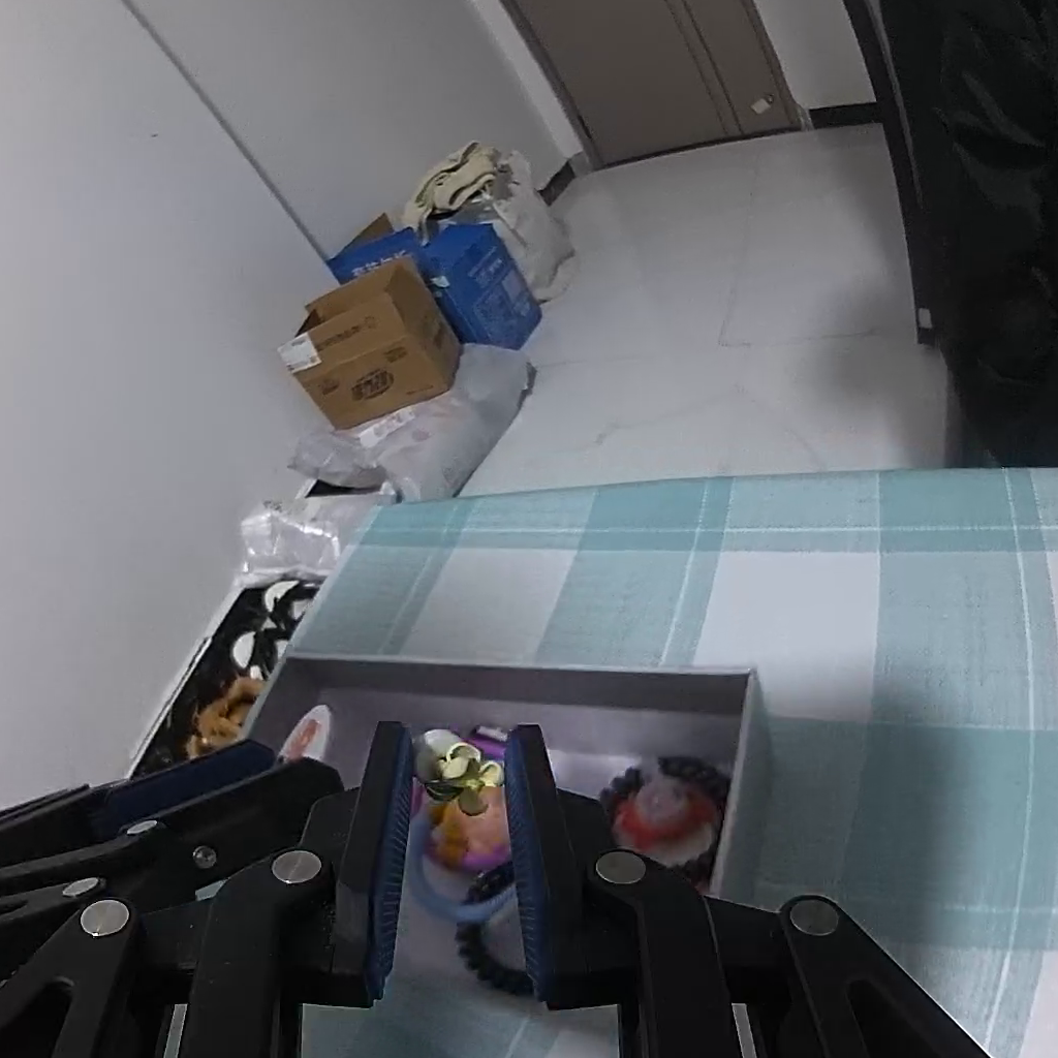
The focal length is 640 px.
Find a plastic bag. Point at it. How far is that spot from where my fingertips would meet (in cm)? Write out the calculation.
Where the fingertips would meet: at (465, 753), depth ≈ 12.9 cm
Plastic bag: at (429, 446), depth ≈ 107.0 cm
Ahead = object depth − fingertip depth = 107.0 − 12.9 = 94.1 cm
Right of the fingertips ≈ -5.4 cm
Down from the fingertips ≈ -26.1 cm
Distance = √(ahead² + right² + down²) = √(94.1² + (-5.4)² + (-26.1)²) = 97.8 cm
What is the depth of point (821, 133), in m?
1.479
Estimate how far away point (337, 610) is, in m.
0.360
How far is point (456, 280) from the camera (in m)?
1.179
